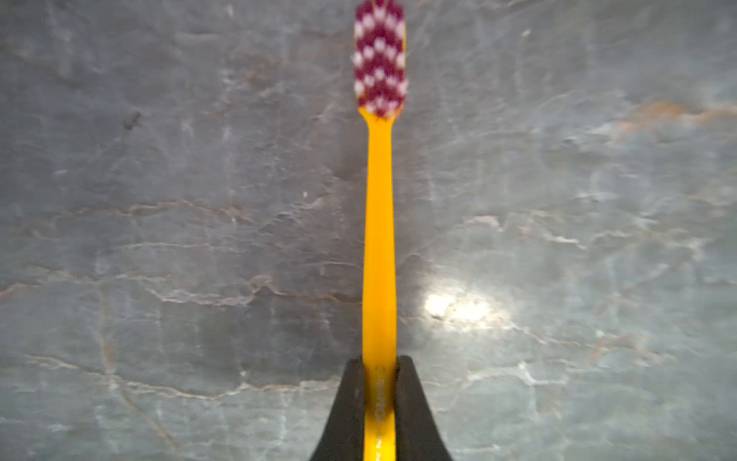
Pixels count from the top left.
In this photo, of the surface at (618, 372) and the surface at (601, 16), the one closer to the camera is the surface at (601, 16).
From the camera's viewpoint, the farther of the surface at (191, 39) and the surface at (640, 216) is the surface at (640, 216).
Along the camera's viewing axis, the surface at (558, 305) is 10.2 centimeters out.
The depth of the surface at (586, 46) is 8.2 centimeters.
From the lens, the surface at (434, 148) is about 8.6 centimeters away.
